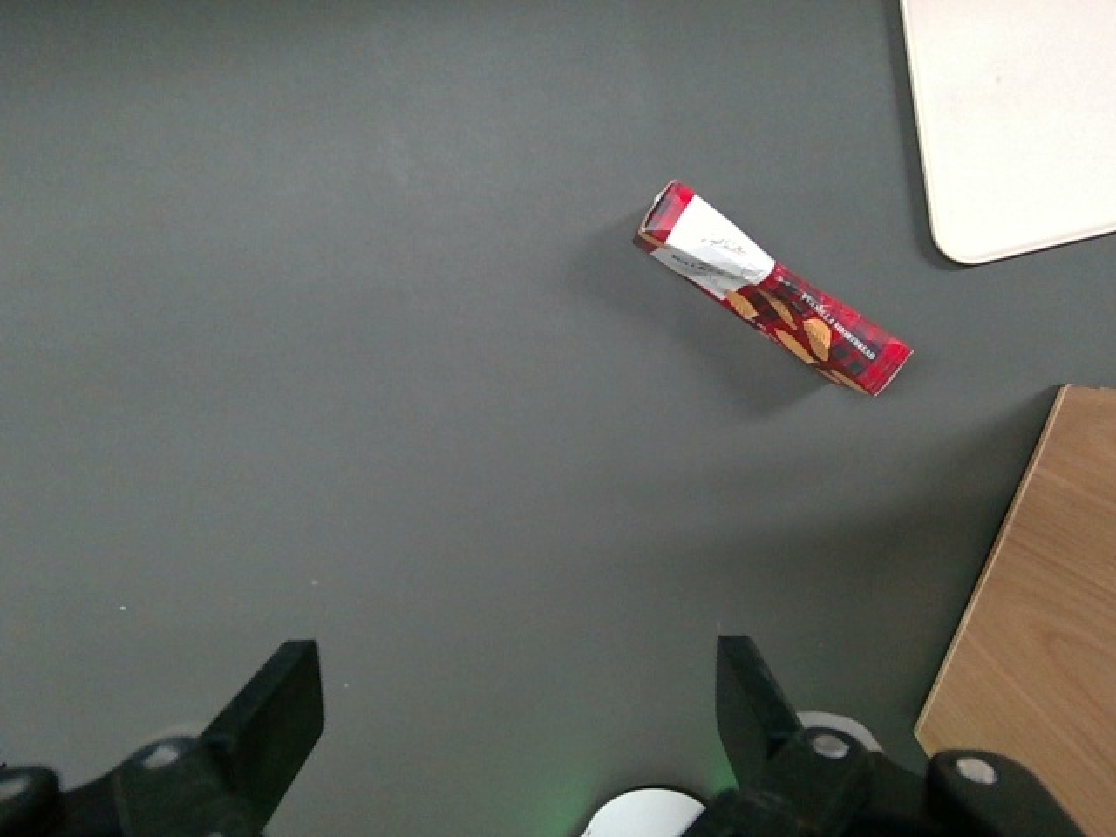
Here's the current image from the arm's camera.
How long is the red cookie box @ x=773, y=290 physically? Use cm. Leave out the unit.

22.5

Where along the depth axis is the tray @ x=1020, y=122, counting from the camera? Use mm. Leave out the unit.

532

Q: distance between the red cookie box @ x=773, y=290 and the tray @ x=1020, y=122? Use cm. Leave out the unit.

24.9

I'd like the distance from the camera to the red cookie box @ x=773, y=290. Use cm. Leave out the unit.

50.4

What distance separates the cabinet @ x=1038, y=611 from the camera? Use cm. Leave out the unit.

52.4

